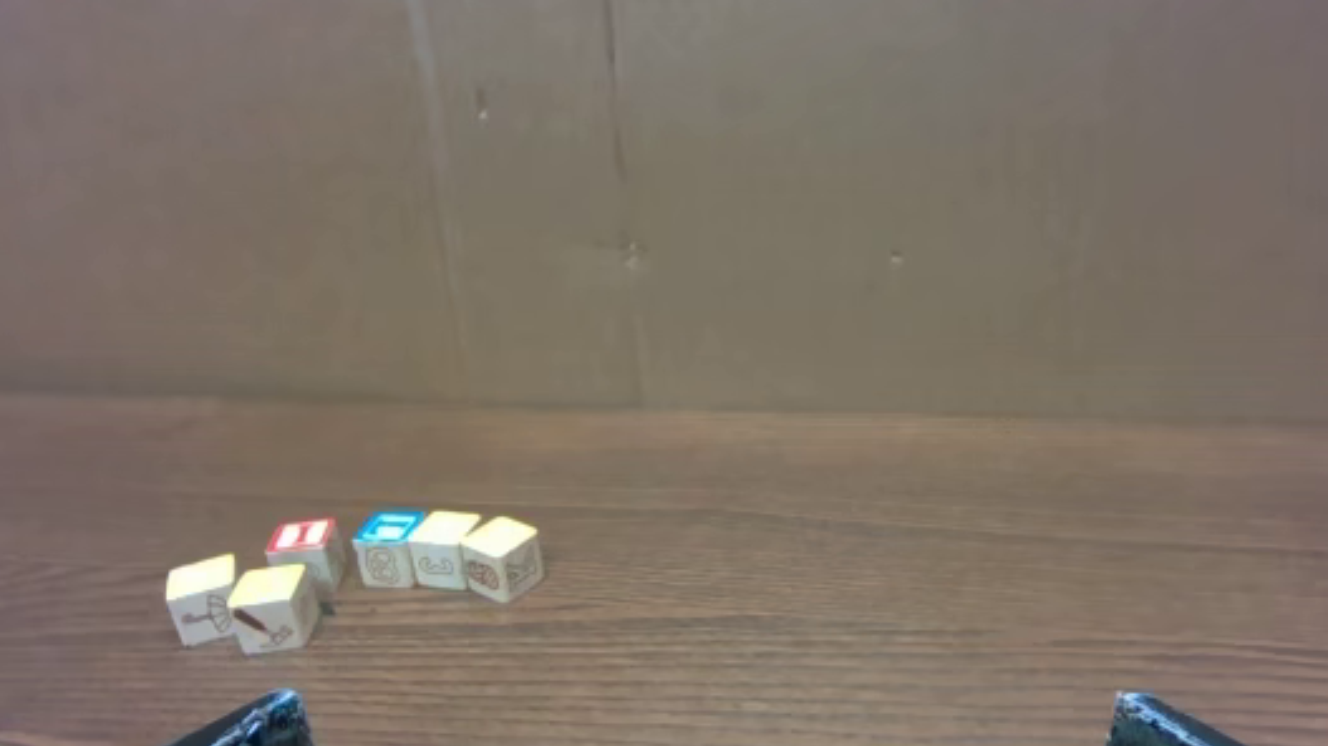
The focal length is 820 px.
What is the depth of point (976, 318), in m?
0.58
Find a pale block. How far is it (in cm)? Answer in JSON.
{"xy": [197, 580], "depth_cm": 40.6}
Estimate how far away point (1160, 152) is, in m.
0.51
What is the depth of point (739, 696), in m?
0.36
